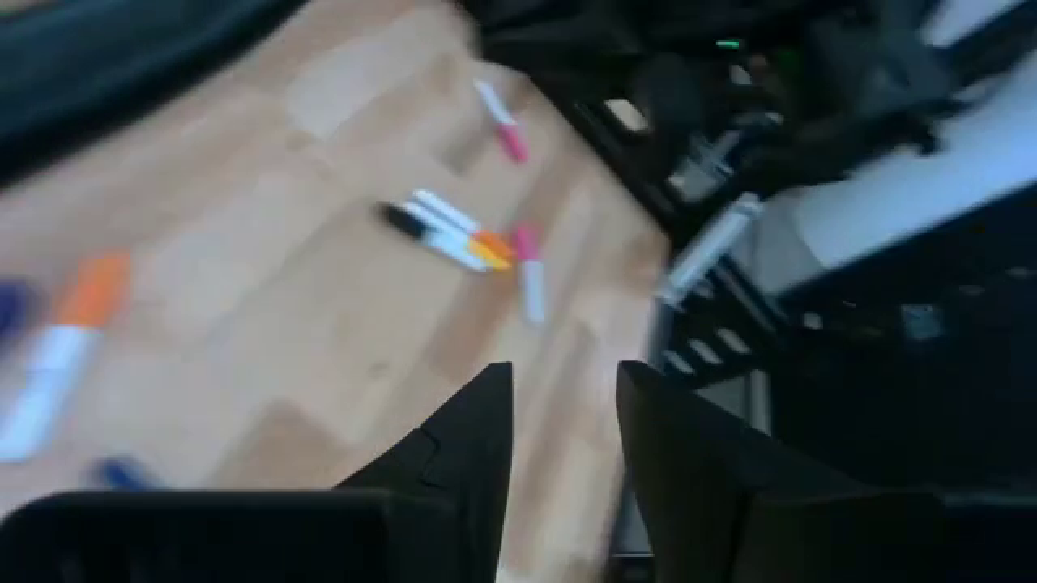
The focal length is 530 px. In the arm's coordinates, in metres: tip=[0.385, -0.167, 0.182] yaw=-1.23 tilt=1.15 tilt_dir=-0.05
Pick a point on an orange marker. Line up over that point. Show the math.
Orange marker: pixel (88, 306)
Going straight down, the gripper lands at: (260, 544)
Gap right in the picture ≈ -0.096 m
Gap up in the picture ≈ 0.073 m
Picture right, in the arm's axes = (cos(yaw), sin(yaw)) = (cos(-1.23), sin(-1.23)) = (0.334, -0.942)
Picture up, in the arm's axes = (-sin(yaw), cos(yaw)) = (0.942, 0.334)
Move = gap right * picture right + gap up * picture up = -0.096 * (0.334, -0.942) + 0.073 * (0.942, 0.334) = (0.037, 0.115) m
New position = tip + move = (0.385, -0.167) + (0.037, 0.115) = (0.422, -0.052) m
Length of the move = sqrt(0.037^2 + 0.115^2) = 0.121 m
Lined up to begin with (within 0.02 m)? 0.121 >= 0.02, so no
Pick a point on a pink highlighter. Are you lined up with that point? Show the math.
Pink highlighter: pixel (509, 130)
Going straight down, the gripper lands at: (260, 544)
Gap right in the picture ≈ 0.110 m
Gap up in the picture ≈ 0.370 m
Picture right, in the arm's axes = (cos(yaw), sin(yaw)) = (cos(-1.23), sin(-1.23)) = (0.334, -0.942)
Picture up, in the arm's axes = (-sin(yaw), cos(yaw)) = (0.942, 0.334)
Move = gap right * picture right + gap up * picture up = 0.110 * (0.334, -0.942) + 0.370 * (0.942, 0.334) = (0.385, 0.020) m
New position = tip + move = (0.385, -0.167) + (0.385, 0.020) = (0.770, -0.147) m
Length of the move = sqrt(0.385^2 + 0.020^2) = 0.386 m
Lined up (within 0.02 m)? 0.386 >= 0.02, so no
